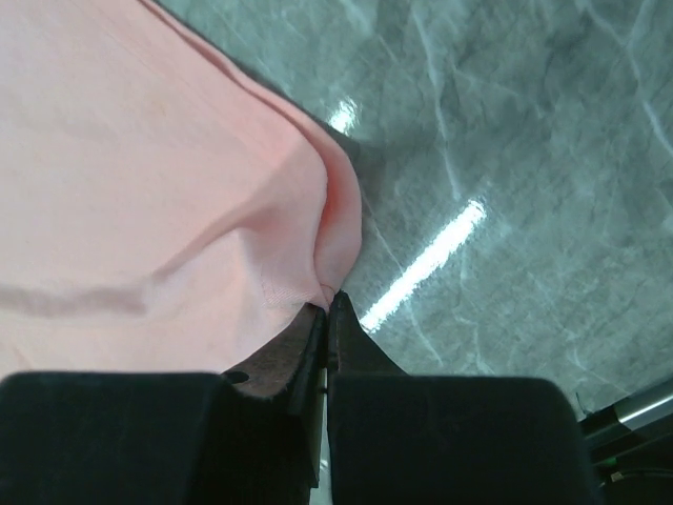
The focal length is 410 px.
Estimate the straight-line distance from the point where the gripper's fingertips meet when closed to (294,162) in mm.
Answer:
86

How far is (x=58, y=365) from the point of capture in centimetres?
37.4

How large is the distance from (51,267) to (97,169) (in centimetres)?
11.0

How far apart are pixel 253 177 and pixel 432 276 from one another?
0.351 feet

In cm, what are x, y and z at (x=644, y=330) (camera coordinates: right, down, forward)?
(14.4, 3.9, 19.6)

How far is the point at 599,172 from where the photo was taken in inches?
6.69

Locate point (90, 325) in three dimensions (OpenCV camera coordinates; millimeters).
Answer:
(-204, 60, 329)

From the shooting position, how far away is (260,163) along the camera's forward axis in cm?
21.2

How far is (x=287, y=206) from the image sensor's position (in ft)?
0.712

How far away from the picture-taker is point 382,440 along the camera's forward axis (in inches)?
1.21

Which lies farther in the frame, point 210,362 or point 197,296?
point 210,362

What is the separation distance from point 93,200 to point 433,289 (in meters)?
0.218

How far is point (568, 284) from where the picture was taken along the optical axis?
19.7 cm

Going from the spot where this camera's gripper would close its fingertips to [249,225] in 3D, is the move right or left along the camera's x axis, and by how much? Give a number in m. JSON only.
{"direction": "left", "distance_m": 0.048}

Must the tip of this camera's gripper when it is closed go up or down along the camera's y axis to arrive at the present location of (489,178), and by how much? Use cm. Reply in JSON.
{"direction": "up", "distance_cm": 5.1}

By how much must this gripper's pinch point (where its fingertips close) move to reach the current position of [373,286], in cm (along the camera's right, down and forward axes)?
(2.1, 0.2, 8.1)

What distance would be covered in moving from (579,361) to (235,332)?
0.205 m

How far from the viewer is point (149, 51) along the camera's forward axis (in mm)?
203

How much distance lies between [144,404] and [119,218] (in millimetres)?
264

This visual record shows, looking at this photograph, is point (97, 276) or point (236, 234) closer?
point (236, 234)

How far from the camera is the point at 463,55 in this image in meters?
0.165

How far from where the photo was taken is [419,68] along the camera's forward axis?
0.172m

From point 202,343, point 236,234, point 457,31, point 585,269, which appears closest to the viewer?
point 457,31

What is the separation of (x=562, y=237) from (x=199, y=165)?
186 mm

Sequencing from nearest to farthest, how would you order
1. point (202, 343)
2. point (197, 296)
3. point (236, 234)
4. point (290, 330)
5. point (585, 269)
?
point (290, 330)
point (585, 269)
point (236, 234)
point (197, 296)
point (202, 343)

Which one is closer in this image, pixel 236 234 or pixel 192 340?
pixel 236 234

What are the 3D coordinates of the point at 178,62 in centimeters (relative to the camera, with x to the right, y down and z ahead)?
(-8.2, -9.2, 20.1)
